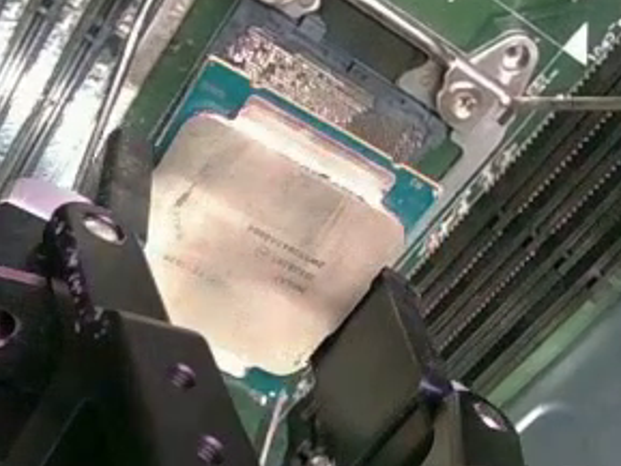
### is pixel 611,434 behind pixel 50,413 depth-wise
yes

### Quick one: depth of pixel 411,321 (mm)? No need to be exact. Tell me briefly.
146 mm or so.

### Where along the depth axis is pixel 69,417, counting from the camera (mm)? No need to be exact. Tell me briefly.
Looks like 91 mm.

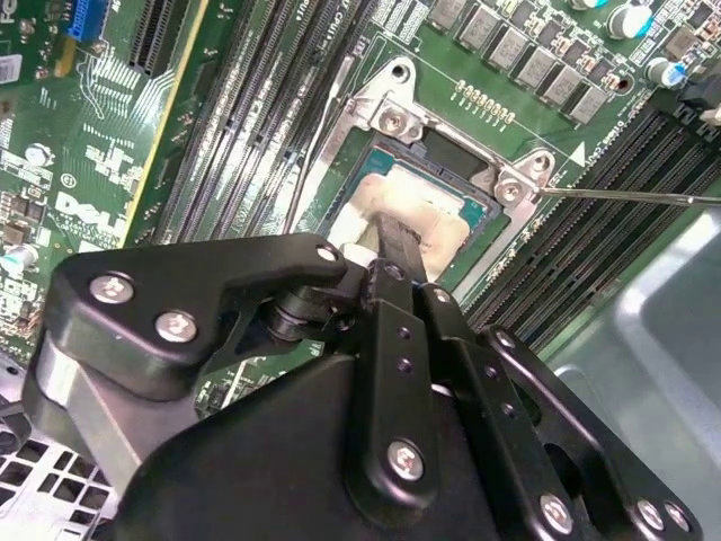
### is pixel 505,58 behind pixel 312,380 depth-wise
yes

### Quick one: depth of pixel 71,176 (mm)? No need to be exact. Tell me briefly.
157 mm or so.

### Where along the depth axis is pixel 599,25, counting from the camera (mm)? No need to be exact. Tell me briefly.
Looks like 130 mm.

